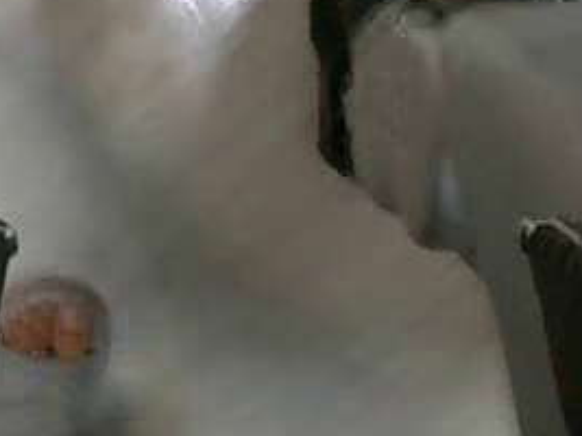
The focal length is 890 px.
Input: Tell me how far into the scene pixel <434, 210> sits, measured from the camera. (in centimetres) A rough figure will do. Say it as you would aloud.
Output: Twenty-nine centimetres
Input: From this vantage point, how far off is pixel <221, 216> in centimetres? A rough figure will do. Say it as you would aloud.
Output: Sixty-three centimetres
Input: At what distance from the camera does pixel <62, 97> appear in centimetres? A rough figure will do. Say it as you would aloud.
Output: Fifty-nine centimetres
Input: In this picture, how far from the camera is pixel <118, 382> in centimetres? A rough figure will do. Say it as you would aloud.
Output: Sixty-six centimetres
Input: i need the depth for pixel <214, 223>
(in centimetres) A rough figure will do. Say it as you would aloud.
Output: Sixty-three centimetres
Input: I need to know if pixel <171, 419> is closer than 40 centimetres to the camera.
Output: No
